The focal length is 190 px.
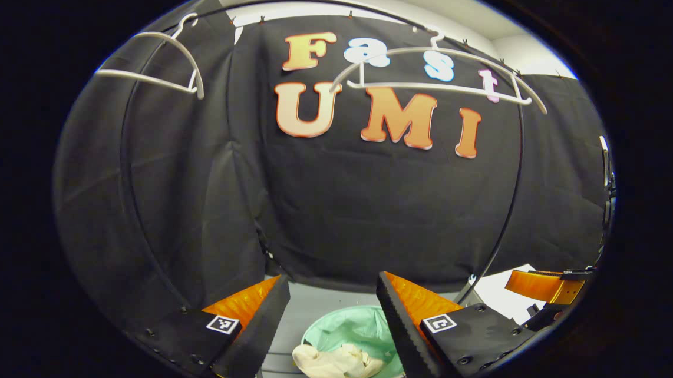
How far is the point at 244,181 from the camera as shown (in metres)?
0.870

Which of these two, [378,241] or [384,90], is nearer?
[384,90]

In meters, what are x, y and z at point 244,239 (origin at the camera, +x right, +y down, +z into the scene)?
(-0.463, 0.289, 0.835)

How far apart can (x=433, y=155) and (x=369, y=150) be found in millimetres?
297

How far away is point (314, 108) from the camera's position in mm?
788

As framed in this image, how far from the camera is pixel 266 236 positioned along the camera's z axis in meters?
0.964

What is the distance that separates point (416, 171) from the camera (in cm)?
77.6

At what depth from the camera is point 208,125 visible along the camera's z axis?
0.657m

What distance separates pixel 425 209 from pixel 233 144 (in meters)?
0.997

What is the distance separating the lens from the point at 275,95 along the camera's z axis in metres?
0.794

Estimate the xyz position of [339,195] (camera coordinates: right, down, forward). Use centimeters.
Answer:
(1.5, 3.4, 84.3)

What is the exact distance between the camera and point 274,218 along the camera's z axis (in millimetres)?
961

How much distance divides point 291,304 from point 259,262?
1.116 feet

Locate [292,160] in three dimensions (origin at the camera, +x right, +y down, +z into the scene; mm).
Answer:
(-205, -151, 846)

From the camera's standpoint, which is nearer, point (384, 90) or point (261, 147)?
point (384, 90)

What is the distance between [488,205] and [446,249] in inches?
13.61

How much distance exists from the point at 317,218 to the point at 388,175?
1.321ft

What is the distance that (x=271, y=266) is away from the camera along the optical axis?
103.8 centimetres

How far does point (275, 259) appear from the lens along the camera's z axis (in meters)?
1.016

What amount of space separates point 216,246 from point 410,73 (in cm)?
130.1
